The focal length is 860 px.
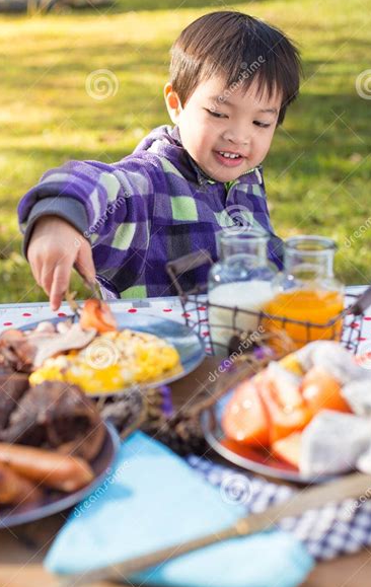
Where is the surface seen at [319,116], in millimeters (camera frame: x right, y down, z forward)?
(863, -1140, 5520)

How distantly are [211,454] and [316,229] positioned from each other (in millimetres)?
3118

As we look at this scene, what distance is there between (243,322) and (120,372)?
8.8 inches

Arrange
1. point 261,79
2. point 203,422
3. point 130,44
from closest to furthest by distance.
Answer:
point 203,422 → point 261,79 → point 130,44

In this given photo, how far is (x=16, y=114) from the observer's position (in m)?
5.71

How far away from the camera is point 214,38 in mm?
1724

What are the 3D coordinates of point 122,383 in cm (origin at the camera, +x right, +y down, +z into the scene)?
(-8, 12, 111)

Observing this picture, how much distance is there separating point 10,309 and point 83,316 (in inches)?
14.0

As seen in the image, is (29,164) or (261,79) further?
(29,164)

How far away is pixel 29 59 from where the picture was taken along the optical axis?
23.4 ft

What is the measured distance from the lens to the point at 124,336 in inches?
47.2

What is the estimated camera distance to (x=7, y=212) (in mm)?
4077

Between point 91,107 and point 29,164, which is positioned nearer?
point 29,164

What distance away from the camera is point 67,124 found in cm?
546

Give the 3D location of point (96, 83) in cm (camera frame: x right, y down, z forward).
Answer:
(-67, -158, 644)

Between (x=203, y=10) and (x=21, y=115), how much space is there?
160 inches

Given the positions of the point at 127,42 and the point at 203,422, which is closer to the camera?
the point at 203,422

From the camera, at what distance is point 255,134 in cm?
167

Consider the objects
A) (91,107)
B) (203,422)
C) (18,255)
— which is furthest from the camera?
(91,107)

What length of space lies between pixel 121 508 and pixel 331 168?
156 inches

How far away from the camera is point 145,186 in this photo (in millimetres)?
1710

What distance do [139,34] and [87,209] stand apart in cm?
708

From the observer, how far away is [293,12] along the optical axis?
9180mm
